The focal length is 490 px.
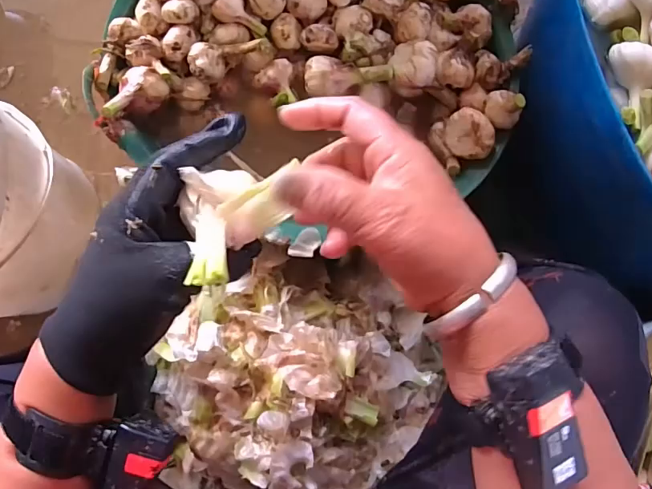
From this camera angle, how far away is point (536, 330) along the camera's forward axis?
22.7 cm

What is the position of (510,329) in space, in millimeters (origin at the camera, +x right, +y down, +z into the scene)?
(89, 40, 220)

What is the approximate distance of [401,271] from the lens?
22.7cm

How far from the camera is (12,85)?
761 millimetres

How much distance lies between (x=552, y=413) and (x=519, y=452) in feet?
0.079

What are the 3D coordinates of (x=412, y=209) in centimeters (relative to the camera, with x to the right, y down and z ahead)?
(4.0, -1.6, 22.3)

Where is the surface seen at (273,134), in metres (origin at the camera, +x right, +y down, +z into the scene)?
(-0.063, -0.135, 0.592)

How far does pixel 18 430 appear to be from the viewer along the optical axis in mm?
219

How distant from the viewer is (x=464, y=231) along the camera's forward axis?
224 millimetres

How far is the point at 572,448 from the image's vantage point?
18.5cm

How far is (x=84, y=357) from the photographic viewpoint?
0.226m

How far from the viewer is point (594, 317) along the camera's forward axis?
0.937 ft

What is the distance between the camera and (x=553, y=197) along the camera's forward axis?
0.571 meters
